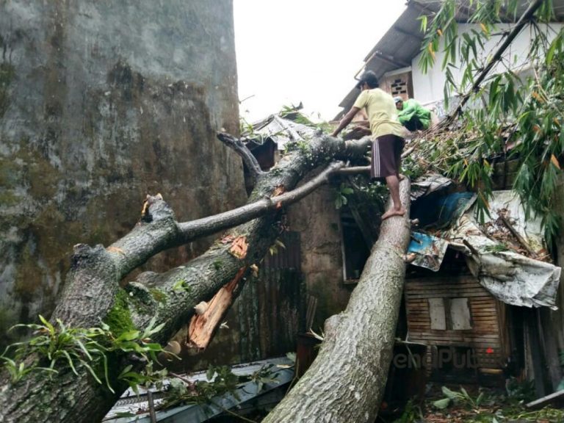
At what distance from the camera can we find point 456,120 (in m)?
6.95

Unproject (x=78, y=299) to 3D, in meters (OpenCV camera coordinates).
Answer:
(-1.16, 0.50, 2.69)

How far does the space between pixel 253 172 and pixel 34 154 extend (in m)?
2.15

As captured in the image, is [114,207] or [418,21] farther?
[418,21]

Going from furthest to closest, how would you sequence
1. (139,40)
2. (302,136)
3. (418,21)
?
(418,21)
(302,136)
(139,40)

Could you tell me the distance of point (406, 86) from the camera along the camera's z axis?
11969mm

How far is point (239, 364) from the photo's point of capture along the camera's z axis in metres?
5.17

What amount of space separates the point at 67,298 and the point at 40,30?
9.63 ft

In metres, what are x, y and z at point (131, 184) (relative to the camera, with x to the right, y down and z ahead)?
(-1.54, -0.27, 4.81)

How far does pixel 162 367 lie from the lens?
440cm

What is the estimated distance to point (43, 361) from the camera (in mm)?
2336

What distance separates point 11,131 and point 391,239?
3900 millimetres

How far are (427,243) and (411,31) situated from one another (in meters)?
7.25

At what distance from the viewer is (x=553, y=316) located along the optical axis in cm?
527

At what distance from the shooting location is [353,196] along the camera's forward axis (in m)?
6.30

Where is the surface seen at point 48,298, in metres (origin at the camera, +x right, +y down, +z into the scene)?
(-2.01, 0.75, 4.08)

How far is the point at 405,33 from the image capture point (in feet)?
36.5

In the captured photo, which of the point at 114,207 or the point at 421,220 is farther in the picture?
the point at 421,220

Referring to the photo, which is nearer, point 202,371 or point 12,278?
point 12,278

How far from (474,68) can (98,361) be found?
159 inches

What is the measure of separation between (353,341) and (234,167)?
2.91 metres

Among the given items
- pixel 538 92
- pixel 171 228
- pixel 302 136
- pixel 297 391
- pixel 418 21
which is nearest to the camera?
pixel 297 391

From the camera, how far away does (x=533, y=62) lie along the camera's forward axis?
15.3ft
